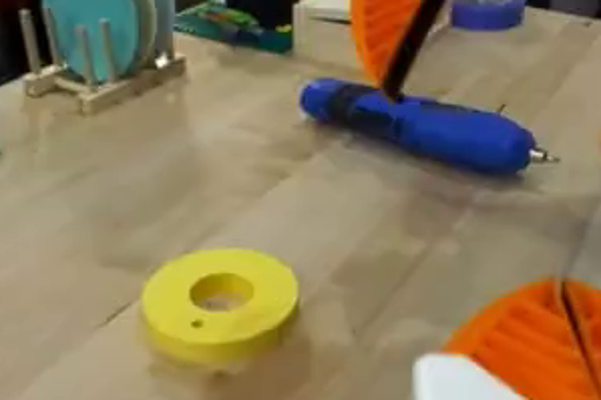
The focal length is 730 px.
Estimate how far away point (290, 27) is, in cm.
79.8
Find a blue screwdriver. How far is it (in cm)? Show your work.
Location: (419, 127)
Edge pixels: (297, 101), (540, 155)
Size in pixels = √((540 − 297)² + (155 − 101)²) = 249 px
True size ≈ 21.4 cm
Depth = focal length × true size ÷ size in pixels = 730 × 21.4 ÷ 249 = 62.7 cm
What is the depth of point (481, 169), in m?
0.576
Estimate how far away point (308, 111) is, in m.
0.635
